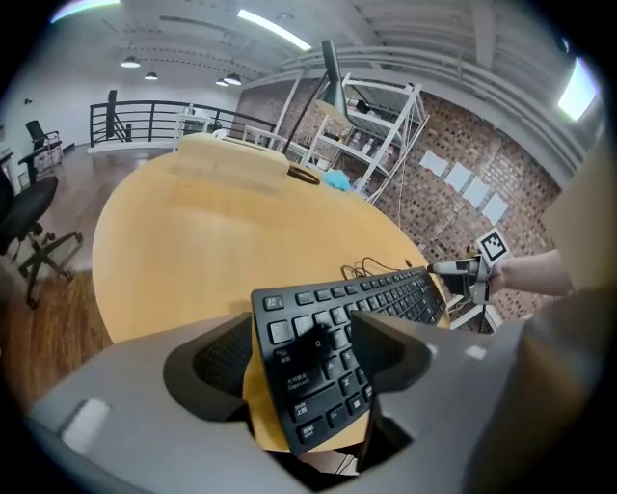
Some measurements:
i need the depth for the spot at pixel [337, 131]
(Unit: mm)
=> 2021 mm
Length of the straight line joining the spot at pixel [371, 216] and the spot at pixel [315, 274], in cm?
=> 49.6 cm
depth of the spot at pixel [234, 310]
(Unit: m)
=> 0.113 m
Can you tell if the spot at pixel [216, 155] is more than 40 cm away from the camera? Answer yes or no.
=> No
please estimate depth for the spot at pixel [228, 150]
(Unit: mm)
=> 232 mm
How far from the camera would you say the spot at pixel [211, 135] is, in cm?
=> 24.5 cm
